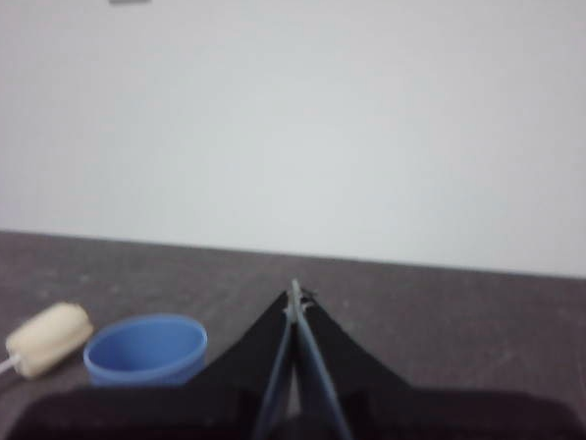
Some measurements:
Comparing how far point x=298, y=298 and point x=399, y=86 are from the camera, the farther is point x=399, y=86.
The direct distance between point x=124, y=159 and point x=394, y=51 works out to fifty-three centimetres.
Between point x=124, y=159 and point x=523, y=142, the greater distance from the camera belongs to point x=124, y=159.
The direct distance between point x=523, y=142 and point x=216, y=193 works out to fifty-two centimetres.
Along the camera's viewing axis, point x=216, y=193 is eighty-two centimetres out.
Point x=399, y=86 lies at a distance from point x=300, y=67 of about sixteen centimetres.
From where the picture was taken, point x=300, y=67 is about seventy-three centimetres away.
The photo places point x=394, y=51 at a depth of sixty-nine centimetres.
